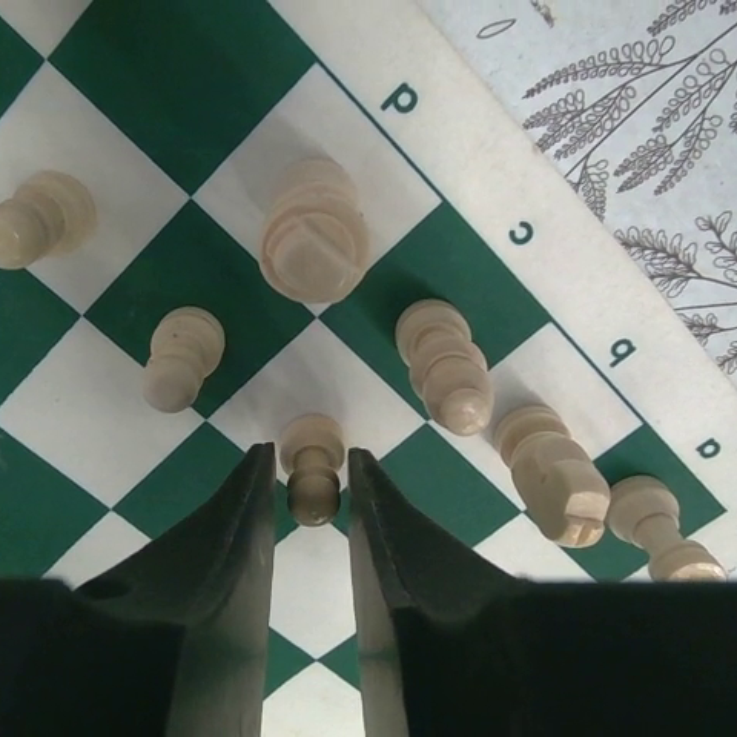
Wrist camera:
How far into the scene is the cream pawn at [312, 444], counting from the camera (m)? Approx. 0.151 m
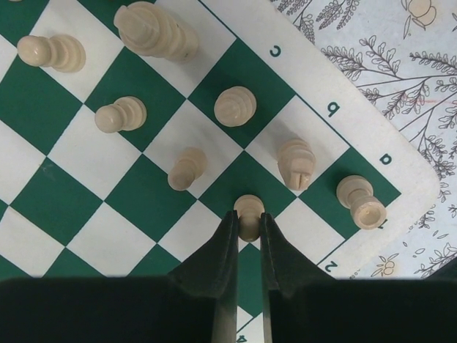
How far into the scene is the bishop at [236, 107], counting from the camera (m)? Approx. 0.112 m
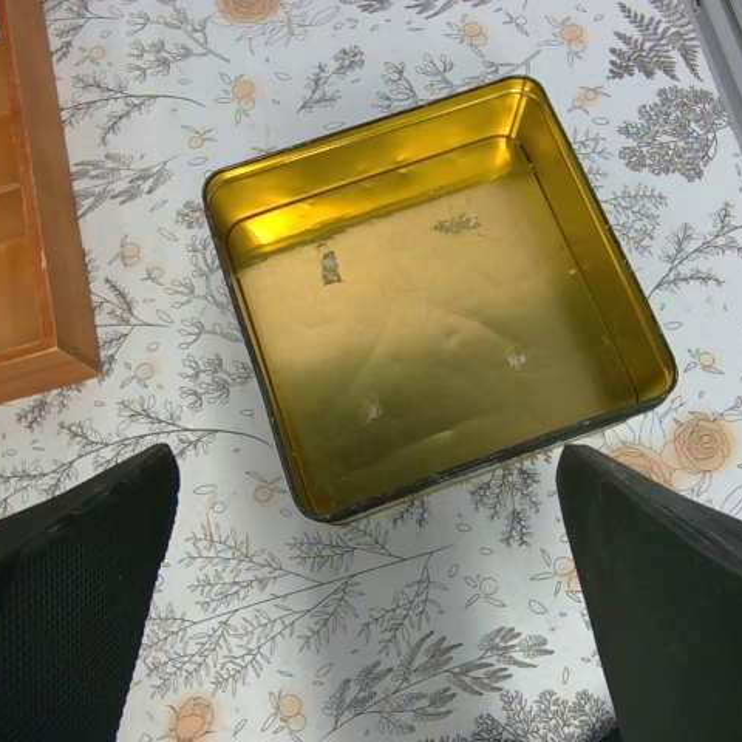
How far into the scene is the tin at [374, 156], counting from the camera (m)? Approx. 0.340 m
